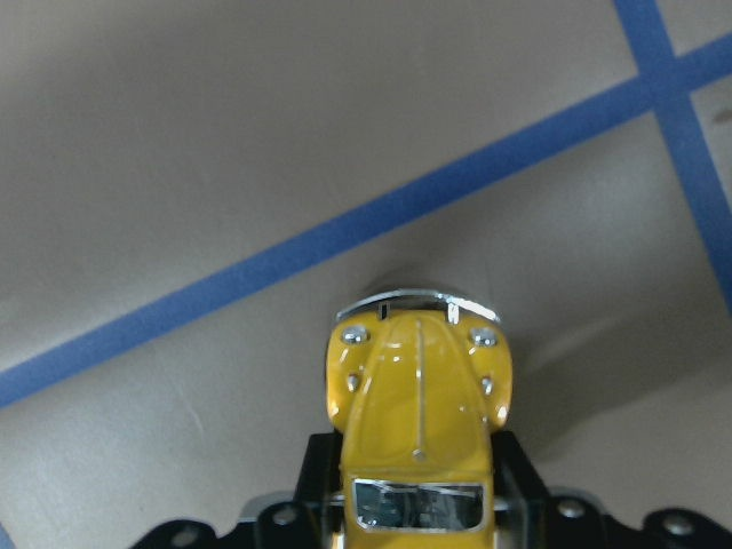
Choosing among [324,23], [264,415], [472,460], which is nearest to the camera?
[472,460]

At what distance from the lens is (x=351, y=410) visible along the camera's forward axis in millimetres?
138

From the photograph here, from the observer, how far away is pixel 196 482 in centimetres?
17.8

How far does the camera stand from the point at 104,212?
0.163m

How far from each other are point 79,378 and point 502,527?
139 mm

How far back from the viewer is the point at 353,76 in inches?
5.90

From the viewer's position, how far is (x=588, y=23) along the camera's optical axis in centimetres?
14.6

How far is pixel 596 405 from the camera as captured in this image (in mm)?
166

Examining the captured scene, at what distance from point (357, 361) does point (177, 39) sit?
105 millimetres

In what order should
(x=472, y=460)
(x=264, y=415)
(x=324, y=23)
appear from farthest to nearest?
1. (x=264, y=415)
2. (x=324, y=23)
3. (x=472, y=460)

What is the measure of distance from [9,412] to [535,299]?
6.91 inches

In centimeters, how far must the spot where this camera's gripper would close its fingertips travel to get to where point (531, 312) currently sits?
6.0

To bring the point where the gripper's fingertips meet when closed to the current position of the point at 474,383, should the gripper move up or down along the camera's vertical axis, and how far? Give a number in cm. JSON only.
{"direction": "up", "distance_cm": 2.9}

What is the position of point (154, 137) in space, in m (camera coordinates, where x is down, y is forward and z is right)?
(-0.040, 0.156, -0.064)

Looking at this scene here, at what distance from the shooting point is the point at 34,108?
155 mm

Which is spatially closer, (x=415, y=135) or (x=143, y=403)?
(x=415, y=135)

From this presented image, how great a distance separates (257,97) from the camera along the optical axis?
15.2 centimetres

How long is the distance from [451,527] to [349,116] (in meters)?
0.111

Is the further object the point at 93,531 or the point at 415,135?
the point at 93,531

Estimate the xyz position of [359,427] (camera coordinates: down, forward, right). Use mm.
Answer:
(39, 133, -3)

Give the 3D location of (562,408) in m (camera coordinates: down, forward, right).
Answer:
(0.043, 0.168, 0.061)

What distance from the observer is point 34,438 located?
177 mm

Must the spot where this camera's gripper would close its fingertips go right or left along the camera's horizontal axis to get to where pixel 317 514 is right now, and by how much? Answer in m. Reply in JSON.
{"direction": "left", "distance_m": 0.024}

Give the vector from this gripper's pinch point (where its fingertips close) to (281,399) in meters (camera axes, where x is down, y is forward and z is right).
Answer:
(-0.017, 0.012, -0.041)

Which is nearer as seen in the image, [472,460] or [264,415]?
[472,460]

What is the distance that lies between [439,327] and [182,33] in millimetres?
111

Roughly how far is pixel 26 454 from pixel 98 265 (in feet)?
0.235
